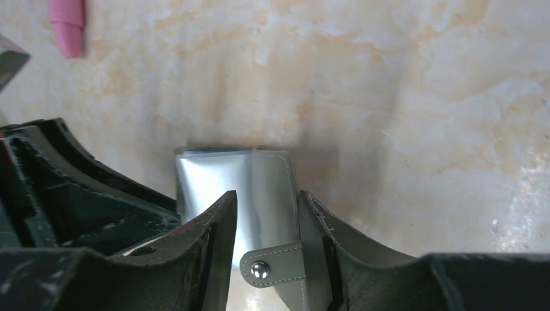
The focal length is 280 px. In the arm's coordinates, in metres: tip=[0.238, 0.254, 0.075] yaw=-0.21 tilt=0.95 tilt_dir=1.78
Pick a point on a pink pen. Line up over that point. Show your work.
Pink pen: pixel (69, 37)
Spot straight below the gripper: (312, 182)
Offset right in the image ≈ -0.282 m
Offset up in the image ≈ 0.149 m
Image right, in the arm's axes = (cos(yaw), sin(yaw)) = (cos(-0.21), sin(-0.21)) = (0.978, -0.208)
Image up, in the arm's axes = (-sin(yaw), cos(yaw)) = (0.208, 0.978)
Move = offset right * image right + offset up * image up = -0.282 * (0.978, -0.208) + 0.149 * (0.208, 0.978) = (-0.245, 0.204) m
Target = tip + move = (0.238, 0.254) + (-0.245, 0.204) = (-0.007, 0.458) m
Length of the move = sqrt((-0.245)^2 + 0.204^2) = 0.319 m
Already lined up (within 0.02 m)? 0.319 >= 0.02, so no
